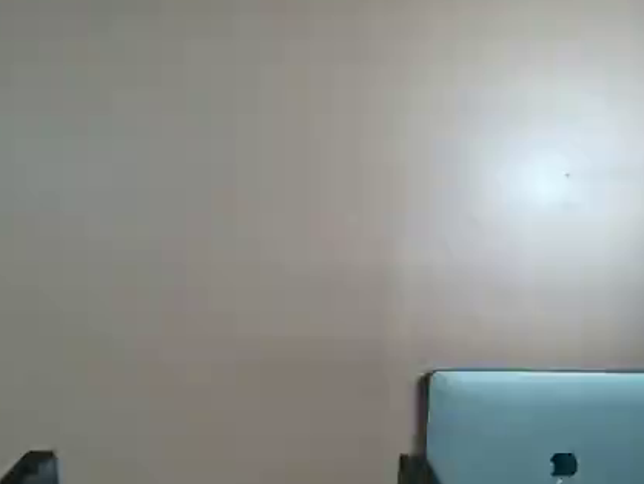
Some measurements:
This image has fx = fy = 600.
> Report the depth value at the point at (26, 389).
593 mm from the camera.
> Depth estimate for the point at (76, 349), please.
Approximately 599 mm.
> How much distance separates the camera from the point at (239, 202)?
The depth is 616 mm.
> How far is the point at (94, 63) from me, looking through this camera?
I'd estimate 592 mm.
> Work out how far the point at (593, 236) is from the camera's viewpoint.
Depth: 664 mm.
